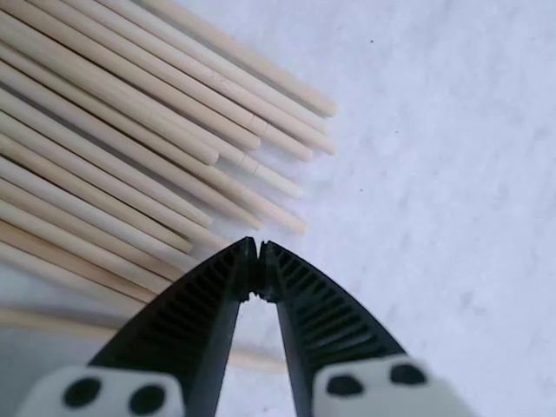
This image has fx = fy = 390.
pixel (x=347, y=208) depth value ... 171 millimeters
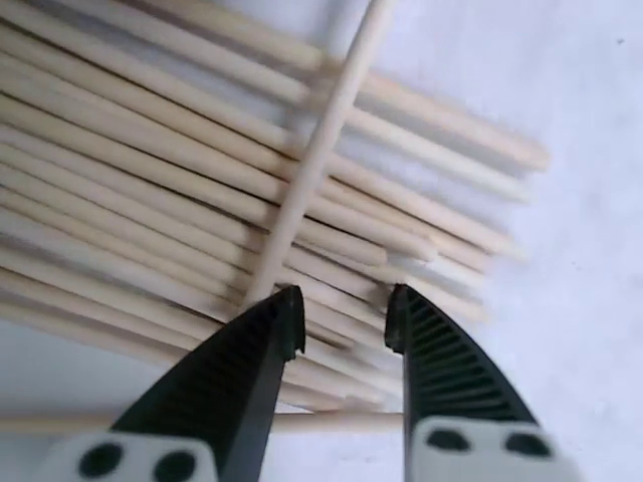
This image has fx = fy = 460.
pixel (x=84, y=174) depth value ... 127 millimeters
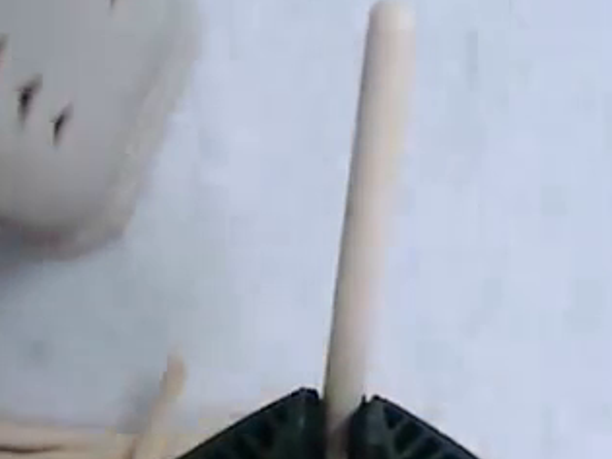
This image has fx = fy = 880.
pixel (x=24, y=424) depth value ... 207 millimeters
